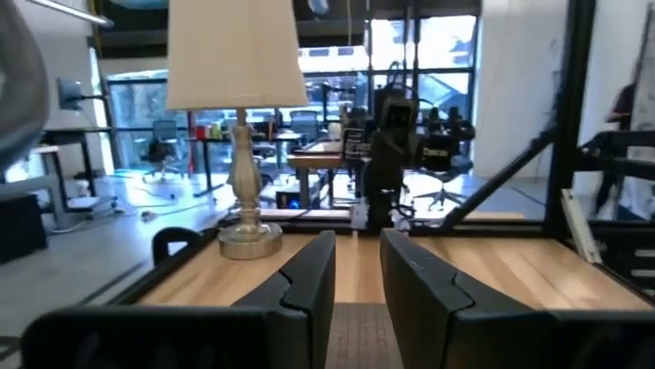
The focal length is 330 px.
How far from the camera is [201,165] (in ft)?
15.770

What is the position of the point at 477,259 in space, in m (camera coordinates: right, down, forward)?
(0.272, 0.132, 0.607)

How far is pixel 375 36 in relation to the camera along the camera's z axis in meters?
4.323

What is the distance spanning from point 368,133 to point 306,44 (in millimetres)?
4527

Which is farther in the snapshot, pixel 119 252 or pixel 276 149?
pixel 276 149

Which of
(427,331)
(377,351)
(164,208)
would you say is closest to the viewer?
(427,331)

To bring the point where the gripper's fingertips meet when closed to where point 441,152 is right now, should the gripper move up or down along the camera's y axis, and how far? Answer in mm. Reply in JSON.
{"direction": "up", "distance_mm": 81}

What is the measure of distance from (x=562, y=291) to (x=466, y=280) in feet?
1.803

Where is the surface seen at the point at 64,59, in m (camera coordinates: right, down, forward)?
(-3.291, -1.589, 4.071)

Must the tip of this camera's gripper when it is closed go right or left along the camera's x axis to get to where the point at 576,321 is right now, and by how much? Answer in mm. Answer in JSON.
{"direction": "right", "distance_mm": 16}

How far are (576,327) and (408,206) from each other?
2.378 ft

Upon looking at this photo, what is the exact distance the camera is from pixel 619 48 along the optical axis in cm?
308.9

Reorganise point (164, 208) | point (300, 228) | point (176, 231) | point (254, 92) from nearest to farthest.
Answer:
point (254, 92)
point (176, 231)
point (300, 228)
point (164, 208)

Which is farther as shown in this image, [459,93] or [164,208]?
[459,93]

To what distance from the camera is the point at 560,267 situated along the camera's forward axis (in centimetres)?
57.0

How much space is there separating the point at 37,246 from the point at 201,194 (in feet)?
6.001

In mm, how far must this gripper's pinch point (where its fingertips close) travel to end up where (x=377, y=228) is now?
632

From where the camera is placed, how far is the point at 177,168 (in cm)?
482.0

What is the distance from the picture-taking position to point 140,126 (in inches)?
186.93

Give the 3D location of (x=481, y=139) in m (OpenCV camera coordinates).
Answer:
(2.010, -0.636, 4.374)

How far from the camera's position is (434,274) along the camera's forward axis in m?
0.073

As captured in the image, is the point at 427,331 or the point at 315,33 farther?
the point at 315,33

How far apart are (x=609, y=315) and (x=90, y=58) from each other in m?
5.689

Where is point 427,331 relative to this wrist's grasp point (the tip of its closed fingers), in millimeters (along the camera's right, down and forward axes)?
(10, 10, -42)

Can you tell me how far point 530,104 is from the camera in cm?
420.3

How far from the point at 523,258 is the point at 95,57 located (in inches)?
219.35

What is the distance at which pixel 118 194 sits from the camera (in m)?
4.318
